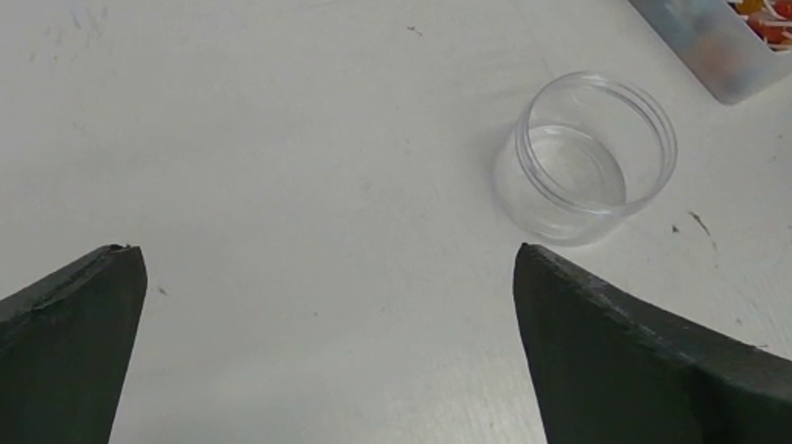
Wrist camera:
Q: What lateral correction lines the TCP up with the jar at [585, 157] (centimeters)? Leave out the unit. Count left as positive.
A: -15.7
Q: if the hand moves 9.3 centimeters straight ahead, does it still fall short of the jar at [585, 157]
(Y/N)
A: Y
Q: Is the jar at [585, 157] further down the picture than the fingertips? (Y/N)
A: N
